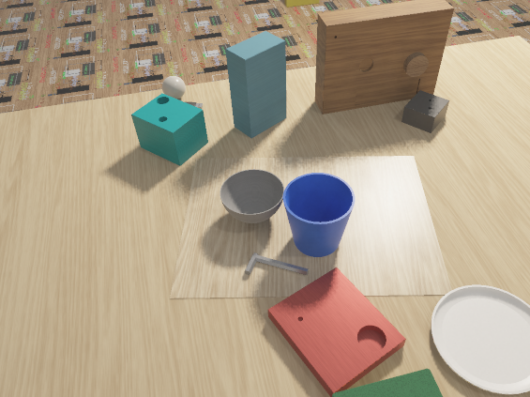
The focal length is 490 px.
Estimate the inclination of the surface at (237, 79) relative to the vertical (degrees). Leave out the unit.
0
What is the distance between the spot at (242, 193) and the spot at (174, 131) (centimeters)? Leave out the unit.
14
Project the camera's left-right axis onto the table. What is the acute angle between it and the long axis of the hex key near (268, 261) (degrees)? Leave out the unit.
21
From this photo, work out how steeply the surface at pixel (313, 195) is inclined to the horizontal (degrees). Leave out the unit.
80
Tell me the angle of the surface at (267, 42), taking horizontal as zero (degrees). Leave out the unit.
1
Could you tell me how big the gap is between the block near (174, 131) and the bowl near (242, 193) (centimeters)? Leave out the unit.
12
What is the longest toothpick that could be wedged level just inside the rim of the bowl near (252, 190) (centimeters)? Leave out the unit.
9
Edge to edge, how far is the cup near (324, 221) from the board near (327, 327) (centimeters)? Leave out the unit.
3
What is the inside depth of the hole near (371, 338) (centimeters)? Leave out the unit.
1
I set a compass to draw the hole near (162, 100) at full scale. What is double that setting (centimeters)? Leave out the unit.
2
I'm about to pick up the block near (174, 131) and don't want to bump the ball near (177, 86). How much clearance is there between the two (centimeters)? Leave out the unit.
6
